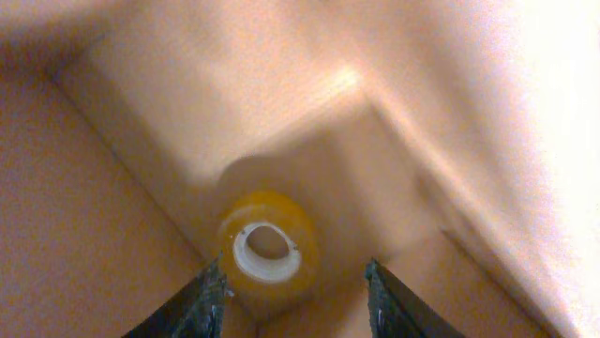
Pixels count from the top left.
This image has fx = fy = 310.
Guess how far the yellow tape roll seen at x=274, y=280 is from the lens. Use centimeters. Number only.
17.2
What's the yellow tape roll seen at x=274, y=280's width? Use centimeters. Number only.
5.3
